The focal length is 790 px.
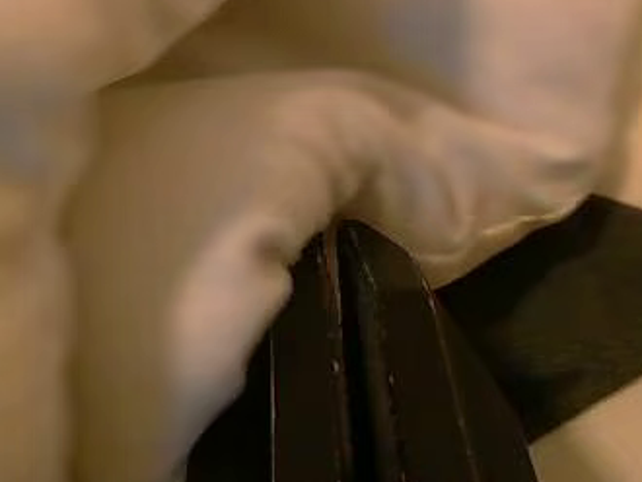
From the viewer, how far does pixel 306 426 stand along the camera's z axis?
0.216 ft

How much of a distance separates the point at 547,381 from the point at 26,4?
0.095 metres

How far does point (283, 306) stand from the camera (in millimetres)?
73

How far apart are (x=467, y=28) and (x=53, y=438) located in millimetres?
78

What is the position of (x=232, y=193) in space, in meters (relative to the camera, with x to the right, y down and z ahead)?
(-0.008, -0.004, 0.076)

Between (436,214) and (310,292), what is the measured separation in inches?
1.25

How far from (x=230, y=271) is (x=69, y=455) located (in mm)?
21

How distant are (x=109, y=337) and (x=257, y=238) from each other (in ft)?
0.053

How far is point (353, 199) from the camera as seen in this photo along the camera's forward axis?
8.9cm

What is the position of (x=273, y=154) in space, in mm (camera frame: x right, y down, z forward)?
(-5, -9, 80)

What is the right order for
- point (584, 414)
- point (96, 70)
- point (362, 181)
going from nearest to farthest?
point (96, 70) < point (362, 181) < point (584, 414)

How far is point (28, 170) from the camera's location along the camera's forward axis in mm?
63

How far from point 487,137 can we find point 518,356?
0.121 ft

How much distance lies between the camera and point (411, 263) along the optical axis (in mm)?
79

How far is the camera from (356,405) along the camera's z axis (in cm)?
7.2

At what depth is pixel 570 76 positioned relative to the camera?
0.116m

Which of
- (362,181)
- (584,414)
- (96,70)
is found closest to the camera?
(96,70)

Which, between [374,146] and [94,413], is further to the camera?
[374,146]

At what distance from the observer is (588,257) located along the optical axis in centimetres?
12.7

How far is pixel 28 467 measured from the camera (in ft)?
0.210

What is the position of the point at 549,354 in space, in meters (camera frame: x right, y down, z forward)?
(0.035, 0.017, 0.125)

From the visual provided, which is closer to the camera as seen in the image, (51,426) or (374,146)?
(51,426)
